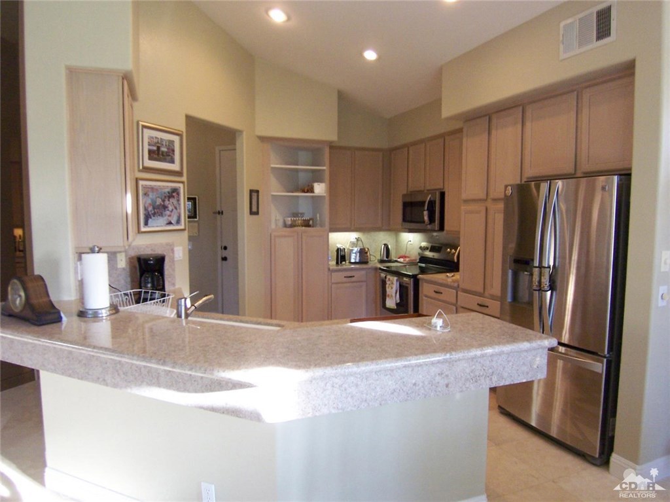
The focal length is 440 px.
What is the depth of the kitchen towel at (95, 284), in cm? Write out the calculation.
Edge pixels: (93, 252), (97, 309)
Actual span ~ 29.6 cm
Span in pixels = sqrt((97 - 93)**2 + (309 - 252)**2) = 57 px
Depth = focal length * actual span / span in pixels = 440 * 29.6 / 57 = 228.5 cm
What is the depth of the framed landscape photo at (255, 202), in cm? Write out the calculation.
Edge pixels: (254, 189), (254, 215)
Actual span ~ 28.8 cm
Span in pixels = 215 - 189 = 26 px
Depth = focal length * actual span / span in pixels = 440 * 28.8 / 26 = 487.4 cm
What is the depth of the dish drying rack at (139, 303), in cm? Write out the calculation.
Edge pixels: (110, 295), (172, 305)
Actual span ~ 38.4 cm
Span in pixels = sqrt((172 - 110)**2 + (305 - 295)**2) = 63 px
Depth = focal length * actual span / span in pixels = 440 * 38.4 / 63 = 268.2 cm
